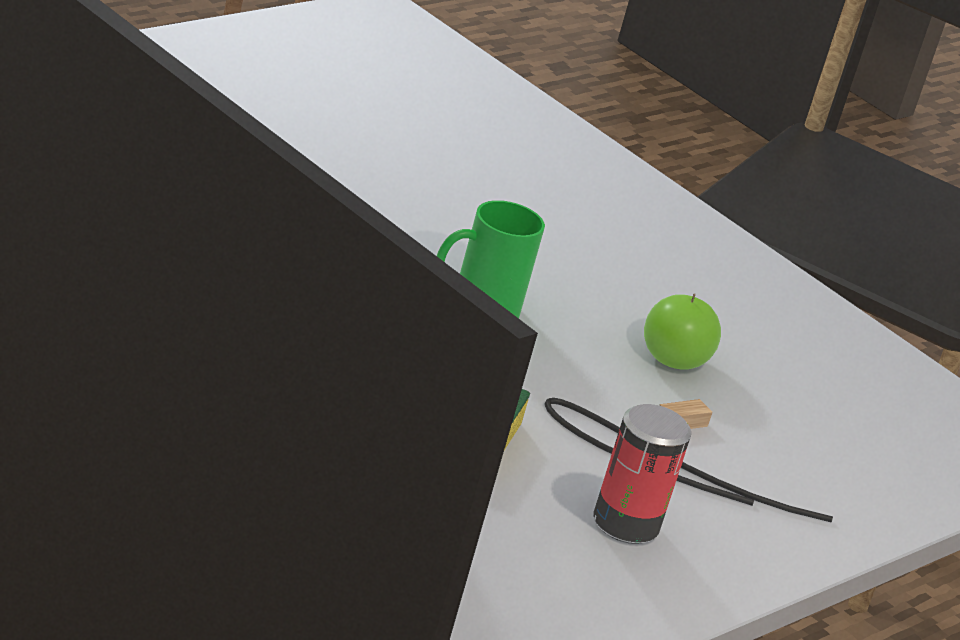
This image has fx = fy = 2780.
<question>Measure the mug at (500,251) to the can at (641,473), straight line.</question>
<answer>38 centimeters</answer>
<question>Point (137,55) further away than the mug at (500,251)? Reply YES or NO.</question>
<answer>NO</answer>
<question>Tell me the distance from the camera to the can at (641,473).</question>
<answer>260 centimeters</answer>
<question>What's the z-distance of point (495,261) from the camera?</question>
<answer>289 centimeters</answer>
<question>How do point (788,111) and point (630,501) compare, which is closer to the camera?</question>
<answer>Point (630,501)</answer>
